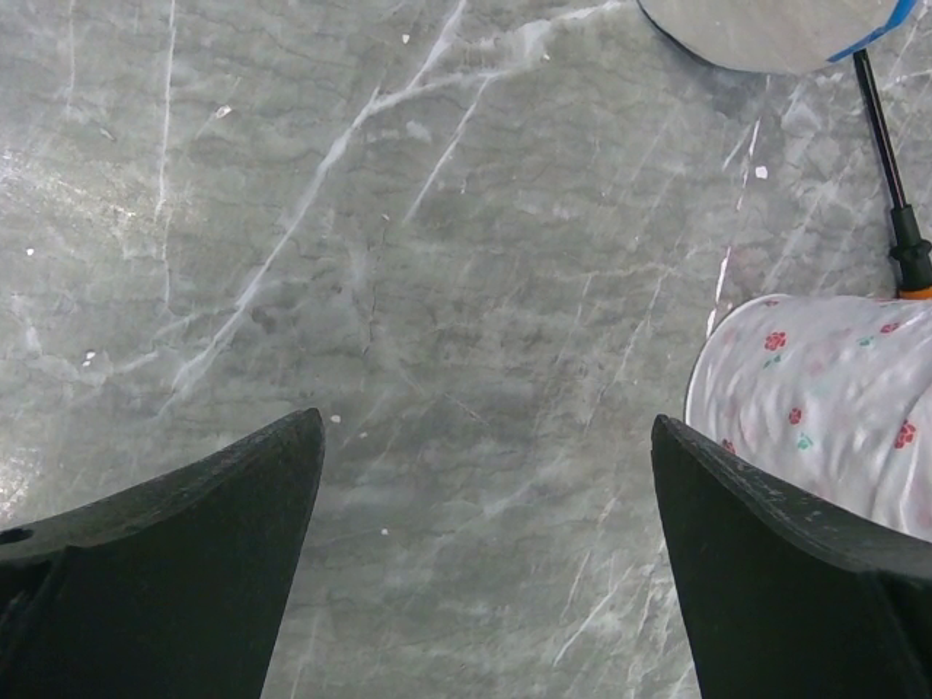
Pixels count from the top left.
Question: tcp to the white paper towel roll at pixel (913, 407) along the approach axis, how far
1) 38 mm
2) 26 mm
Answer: 2)

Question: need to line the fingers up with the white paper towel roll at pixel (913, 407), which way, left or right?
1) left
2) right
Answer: 2)

